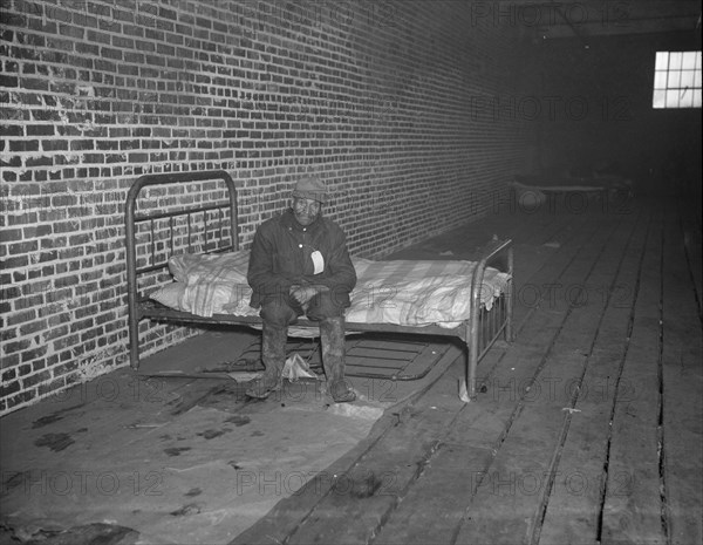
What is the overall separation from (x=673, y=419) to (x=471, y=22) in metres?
11.9

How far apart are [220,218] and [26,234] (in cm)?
228

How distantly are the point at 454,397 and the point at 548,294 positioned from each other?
12.2ft

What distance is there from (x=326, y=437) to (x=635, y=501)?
1.61 metres

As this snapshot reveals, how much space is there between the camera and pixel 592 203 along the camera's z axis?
19.5 meters

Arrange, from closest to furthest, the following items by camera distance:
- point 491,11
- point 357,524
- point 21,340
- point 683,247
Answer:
1. point 357,524
2. point 21,340
3. point 683,247
4. point 491,11

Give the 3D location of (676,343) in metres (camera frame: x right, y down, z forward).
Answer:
(2.71, 0.59, 6.25)

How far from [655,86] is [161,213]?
75.2 ft

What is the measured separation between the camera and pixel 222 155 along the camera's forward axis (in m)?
6.46

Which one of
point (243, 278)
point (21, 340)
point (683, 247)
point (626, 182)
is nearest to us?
point (21, 340)

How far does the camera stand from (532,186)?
1903 centimetres

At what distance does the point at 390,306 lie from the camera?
5004 mm

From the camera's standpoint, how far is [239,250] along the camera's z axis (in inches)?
269

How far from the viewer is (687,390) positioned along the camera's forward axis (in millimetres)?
5051

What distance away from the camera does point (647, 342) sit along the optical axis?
6.29 metres

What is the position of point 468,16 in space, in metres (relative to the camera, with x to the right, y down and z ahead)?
(2.27, -4.97, 14.62)

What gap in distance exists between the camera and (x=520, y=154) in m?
20.8

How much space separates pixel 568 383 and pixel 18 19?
13.7 feet

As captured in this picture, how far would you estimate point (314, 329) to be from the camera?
5320mm

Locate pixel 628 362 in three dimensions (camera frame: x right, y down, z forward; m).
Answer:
(2.11, 0.69, 5.71)

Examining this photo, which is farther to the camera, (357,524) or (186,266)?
(186,266)

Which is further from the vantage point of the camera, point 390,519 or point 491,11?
point 491,11

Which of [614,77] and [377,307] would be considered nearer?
[377,307]
